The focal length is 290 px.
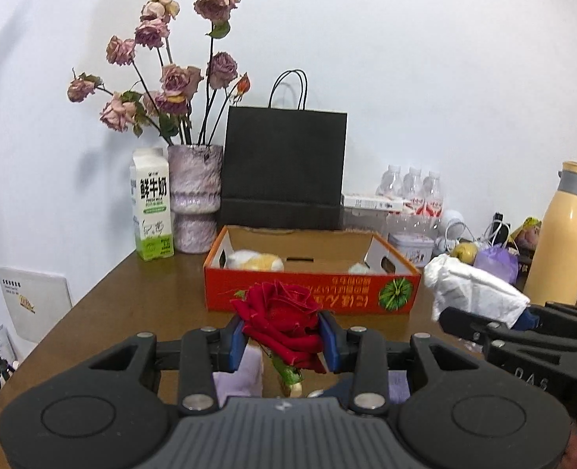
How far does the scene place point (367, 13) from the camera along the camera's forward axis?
0.600 m

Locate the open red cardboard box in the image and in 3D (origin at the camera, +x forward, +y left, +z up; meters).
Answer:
[349,293], at (0.418, -0.090, -0.086)

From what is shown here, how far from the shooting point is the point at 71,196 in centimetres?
68.6

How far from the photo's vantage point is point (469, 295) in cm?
16.6

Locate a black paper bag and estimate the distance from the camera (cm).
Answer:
[284,167], 60.3 cm

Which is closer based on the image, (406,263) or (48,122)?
(406,263)

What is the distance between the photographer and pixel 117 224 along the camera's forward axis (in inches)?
28.34

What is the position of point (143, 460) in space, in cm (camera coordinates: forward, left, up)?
(3.6, 2.6, -4.0)

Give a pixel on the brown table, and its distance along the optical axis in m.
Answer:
(137, 297), 0.427 m

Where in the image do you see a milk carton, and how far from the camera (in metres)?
(151, 211), 0.560 metres

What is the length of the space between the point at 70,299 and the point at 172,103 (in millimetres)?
766

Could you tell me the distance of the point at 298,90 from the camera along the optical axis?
0.659 m

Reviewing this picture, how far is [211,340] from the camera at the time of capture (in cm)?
9.9

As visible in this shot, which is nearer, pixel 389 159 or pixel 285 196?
pixel 285 196

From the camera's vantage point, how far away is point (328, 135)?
58.0 cm

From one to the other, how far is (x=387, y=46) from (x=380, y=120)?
218 mm

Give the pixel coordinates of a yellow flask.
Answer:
(565, 234)

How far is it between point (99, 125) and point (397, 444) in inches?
34.43

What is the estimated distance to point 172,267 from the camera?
21.85 inches

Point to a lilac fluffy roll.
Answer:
[239,372]

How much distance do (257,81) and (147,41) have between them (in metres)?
0.313

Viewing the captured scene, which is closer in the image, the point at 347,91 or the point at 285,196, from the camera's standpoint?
the point at 285,196

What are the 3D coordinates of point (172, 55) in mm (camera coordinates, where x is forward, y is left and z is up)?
(608, 295, 464)
